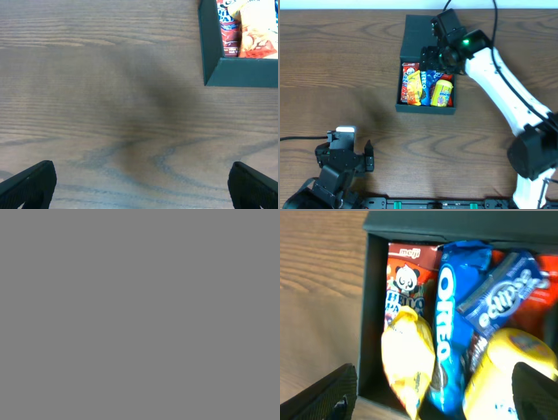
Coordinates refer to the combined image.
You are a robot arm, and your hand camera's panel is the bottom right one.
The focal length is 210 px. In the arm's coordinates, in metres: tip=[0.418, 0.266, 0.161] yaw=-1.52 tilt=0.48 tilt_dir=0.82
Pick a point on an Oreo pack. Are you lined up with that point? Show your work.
Oreo pack: pixel (449, 316)
Where the gripper would land: (472, 330)
Offset right in the picture ≈ -0.018 m
Offset up in the picture ≈ 0.014 m
Picture right, in the arm's axes = (cos(yaw), sin(yaw)) = (cos(-1.52), sin(-1.52)) = (0.051, -0.999)
Picture up, in the arm's axes = (-sin(yaw), cos(yaw)) = (0.999, 0.051)
Move = offset right · picture right + offset up · picture up = -0.018 · (0.051, -0.999) + 0.014 · (0.999, 0.051) = (0.013, 0.019) m
Goal = tip + move = (0.418, 0.266) + (0.013, 0.019) = (0.431, 0.285) m
Length of the move = √(0.013² + 0.019²) = 0.023 m
Lined up (within 0.02 m)? 0.023 ≥ 0.02, so no
